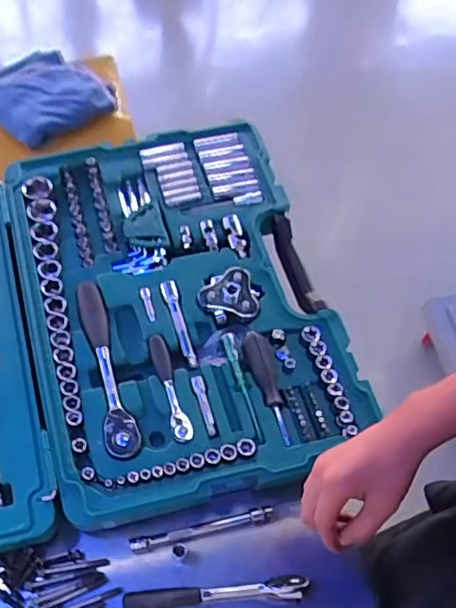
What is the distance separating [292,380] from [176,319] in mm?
161

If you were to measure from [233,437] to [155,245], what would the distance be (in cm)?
28.7

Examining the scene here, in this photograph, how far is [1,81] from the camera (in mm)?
981

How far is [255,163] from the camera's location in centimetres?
85.5

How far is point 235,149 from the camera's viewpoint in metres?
0.87

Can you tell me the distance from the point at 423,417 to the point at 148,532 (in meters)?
0.30

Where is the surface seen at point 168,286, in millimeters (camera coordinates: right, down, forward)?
(-80, -15, 713)

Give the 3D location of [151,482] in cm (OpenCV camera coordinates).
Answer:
(-8.4, 19.3, 55.8)

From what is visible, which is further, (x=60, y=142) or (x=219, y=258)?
(x=60, y=142)

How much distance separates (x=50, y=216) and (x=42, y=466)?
0.37 meters

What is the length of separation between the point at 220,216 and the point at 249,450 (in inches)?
13.17

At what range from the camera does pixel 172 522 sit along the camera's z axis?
558 mm

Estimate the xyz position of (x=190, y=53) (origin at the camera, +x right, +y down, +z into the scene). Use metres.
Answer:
(-0.200, -1.011, 2.780)

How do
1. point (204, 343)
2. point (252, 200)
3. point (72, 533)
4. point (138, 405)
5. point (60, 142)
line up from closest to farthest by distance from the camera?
point (72, 533) → point (138, 405) → point (204, 343) → point (252, 200) → point (60, 142)

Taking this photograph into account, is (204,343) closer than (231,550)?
No

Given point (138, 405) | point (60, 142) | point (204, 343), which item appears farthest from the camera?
point (60, 142)

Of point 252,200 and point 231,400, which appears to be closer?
point 231,400

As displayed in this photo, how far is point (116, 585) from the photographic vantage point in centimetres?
52.0

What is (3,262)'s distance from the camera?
0.72 m

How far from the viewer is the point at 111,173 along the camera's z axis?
828 mm

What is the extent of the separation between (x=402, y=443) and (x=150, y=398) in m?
0.29

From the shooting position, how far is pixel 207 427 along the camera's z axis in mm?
605

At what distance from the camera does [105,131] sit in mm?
1018
